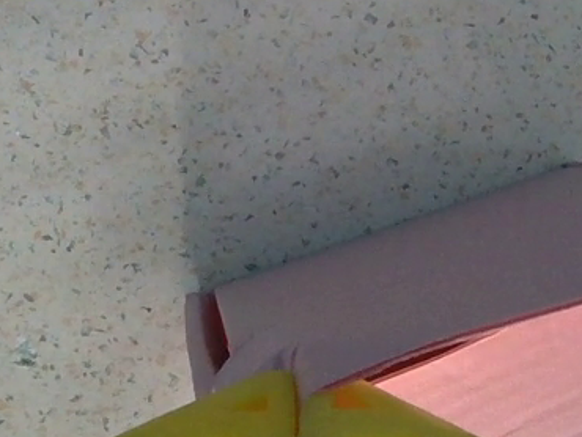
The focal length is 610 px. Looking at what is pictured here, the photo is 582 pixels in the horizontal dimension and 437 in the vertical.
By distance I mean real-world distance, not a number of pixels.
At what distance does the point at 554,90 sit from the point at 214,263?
0.475 ft

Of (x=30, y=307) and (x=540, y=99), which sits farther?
(x=540, y=99)

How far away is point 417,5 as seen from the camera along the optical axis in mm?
218

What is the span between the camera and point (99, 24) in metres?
0.198

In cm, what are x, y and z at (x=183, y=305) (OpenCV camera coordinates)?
(-3.8, 3.0, 21.8)

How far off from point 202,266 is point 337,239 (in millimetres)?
50

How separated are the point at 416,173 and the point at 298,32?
6.7 centimetres

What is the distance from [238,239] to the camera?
218 millimetres

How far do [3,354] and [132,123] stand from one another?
0.089 m

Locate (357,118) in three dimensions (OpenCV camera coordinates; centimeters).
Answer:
(2.4, -3.6, 22.0)

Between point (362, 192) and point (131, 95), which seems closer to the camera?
point (131, 95)

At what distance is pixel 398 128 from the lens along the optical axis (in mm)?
223

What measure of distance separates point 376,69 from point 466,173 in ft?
0.172

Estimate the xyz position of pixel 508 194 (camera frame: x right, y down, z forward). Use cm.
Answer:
(7.6, -0.9, 21.3)

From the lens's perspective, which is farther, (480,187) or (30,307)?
(480,187)

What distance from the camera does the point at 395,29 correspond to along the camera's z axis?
21.8 cm

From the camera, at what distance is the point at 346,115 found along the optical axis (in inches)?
8.61

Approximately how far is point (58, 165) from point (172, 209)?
4.0 cm

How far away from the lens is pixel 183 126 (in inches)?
8.20

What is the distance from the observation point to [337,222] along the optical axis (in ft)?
0.735

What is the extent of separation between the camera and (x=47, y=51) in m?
0.196
